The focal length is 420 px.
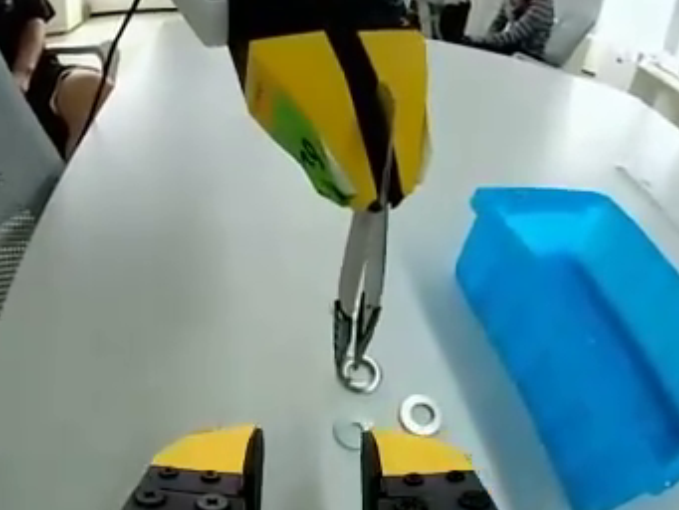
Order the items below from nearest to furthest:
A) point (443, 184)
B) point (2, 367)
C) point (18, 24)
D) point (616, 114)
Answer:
point (2, 367), point (443, 184), point (616, 114), point (18, 24)

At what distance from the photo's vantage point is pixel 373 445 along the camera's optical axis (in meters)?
0.099

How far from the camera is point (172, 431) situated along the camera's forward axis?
141mm

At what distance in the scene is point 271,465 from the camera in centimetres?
14.0

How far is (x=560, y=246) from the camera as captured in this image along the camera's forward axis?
251 mm

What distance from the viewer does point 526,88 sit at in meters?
0.598

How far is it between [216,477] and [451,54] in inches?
28.71

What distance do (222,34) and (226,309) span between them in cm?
12.5

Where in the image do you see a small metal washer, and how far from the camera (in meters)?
(357, 373), 0.177 meters

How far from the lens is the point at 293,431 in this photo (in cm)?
15.2

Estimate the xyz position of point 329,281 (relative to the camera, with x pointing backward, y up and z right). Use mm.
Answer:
(-215, -14, -5)

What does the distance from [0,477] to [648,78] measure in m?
3.324

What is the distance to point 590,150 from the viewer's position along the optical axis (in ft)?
1.470

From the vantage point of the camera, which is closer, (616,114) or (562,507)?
(562,507)

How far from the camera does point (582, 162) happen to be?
41.0 cm

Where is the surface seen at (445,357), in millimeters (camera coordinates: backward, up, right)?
(-191, -48, 50)

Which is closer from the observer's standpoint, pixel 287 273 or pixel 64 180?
pixel 287 273

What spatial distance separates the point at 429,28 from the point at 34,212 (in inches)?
91.12
